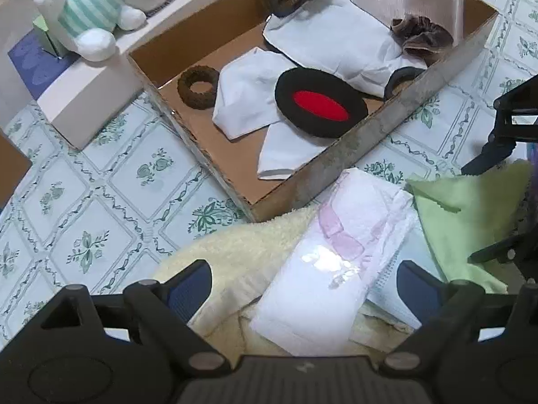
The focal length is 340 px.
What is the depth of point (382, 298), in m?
0.206
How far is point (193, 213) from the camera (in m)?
0.270
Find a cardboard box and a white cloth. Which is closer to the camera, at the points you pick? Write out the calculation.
Cardboard box: at (230, 25), depth ≈ 33.7 cm
White cloth: at (307, 310), depth ≈ 17.6 cm
Depths: 17.6 < 33.7
Closer to the camera: white cloth
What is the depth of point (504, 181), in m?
0.253
